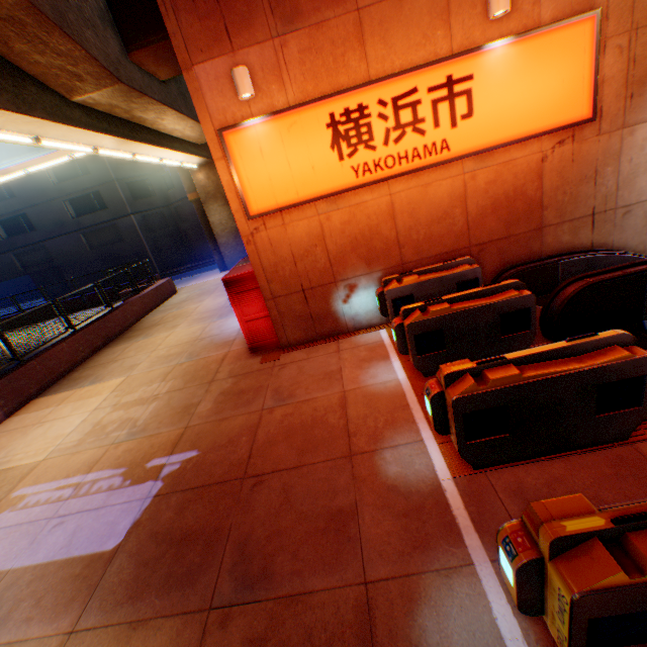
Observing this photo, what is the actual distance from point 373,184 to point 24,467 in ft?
28.5

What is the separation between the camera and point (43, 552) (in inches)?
167

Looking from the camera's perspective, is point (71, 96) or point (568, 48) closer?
point (568, 48)

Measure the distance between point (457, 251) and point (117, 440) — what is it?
7919 millimetres

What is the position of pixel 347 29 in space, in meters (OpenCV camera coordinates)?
(0.41, -5.07, 5.58)

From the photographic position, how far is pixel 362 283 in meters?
7.34

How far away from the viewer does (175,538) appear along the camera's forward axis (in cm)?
391

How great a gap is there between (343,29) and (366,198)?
2.77m

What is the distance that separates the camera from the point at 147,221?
103 feet

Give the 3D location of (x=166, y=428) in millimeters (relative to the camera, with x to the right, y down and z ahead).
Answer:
(-2990, 1990, 6152)

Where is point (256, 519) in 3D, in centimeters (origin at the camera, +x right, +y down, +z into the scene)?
(-80, 233, 385)

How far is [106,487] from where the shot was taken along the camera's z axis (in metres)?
5.06

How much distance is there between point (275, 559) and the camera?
132 inches

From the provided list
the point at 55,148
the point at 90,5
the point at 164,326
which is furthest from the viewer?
the point at 164,326

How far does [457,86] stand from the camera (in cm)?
575

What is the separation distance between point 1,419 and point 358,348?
9.44 m

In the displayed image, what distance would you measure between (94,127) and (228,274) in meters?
5.75

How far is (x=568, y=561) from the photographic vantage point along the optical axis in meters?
1.82

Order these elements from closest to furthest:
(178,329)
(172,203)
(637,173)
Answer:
(637,173)
(178,329)
(172,203)

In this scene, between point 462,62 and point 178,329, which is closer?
point 462,62

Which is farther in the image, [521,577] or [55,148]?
[55,148]

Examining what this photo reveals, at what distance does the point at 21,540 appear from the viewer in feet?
14.9

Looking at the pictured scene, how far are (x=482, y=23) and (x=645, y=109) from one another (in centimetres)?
353
